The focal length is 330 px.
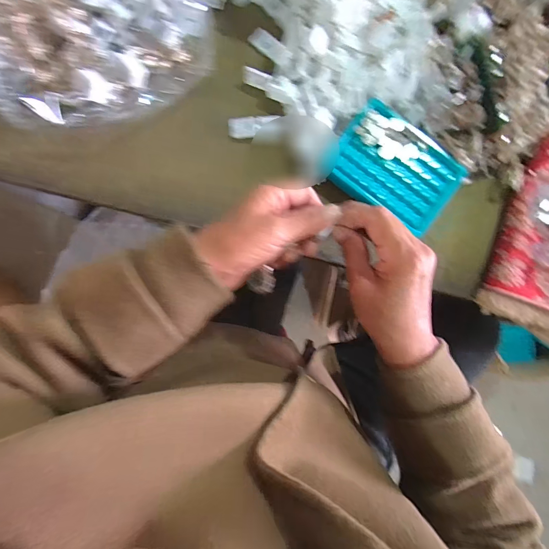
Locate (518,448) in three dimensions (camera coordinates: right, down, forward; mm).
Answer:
(955, 681, 1281)

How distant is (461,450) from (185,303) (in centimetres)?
23.9

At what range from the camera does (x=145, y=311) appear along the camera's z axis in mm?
238

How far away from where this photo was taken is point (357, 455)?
0.867 feet

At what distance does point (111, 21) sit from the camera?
30.1 cm

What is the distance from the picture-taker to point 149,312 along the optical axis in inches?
9.40

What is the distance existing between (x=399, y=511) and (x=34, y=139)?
46.6 centimetres

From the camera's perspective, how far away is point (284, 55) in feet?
1.14

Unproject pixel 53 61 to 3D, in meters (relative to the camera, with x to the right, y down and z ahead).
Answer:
(-0.201, -0.193, 0.298)

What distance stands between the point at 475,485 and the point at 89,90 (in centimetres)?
46.4

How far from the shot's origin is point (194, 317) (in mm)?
265

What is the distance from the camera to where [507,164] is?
35.8cm

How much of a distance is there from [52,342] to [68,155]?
0.728 feet

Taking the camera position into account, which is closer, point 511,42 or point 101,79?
point 101,79

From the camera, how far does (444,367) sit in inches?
10.61

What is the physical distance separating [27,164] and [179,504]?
1.197 feet

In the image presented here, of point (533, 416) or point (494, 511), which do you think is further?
point (533, 416)

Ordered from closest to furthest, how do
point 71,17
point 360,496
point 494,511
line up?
1. point 360,496
2. point 494,511
3. point 71,17

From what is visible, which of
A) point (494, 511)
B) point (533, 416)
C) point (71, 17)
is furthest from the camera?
point (533, 416)

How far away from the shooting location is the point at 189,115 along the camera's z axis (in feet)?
1.14

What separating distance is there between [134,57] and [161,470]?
0.34 m

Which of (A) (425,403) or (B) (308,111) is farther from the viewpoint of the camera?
(B) (308,111)

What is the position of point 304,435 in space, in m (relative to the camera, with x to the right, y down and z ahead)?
(0.023, 0.124, 0.253)
